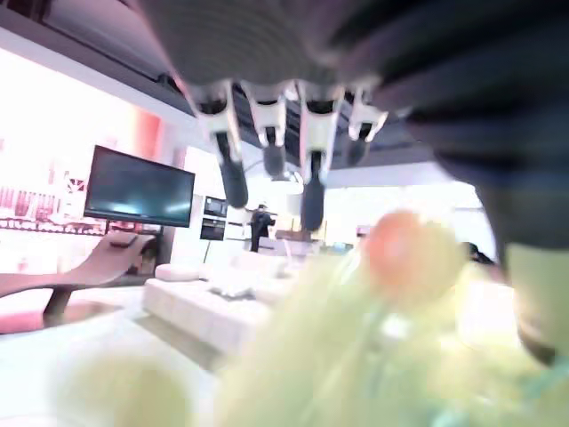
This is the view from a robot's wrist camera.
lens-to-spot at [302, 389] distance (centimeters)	9.1
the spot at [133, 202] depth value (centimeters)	165.5
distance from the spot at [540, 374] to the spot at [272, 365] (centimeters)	7.7
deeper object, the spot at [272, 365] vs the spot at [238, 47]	spot at [272, 365]
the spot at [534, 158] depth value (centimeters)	6.9
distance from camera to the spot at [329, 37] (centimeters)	5.2
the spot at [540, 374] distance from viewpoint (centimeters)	7.4
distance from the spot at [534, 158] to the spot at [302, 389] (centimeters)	9.3
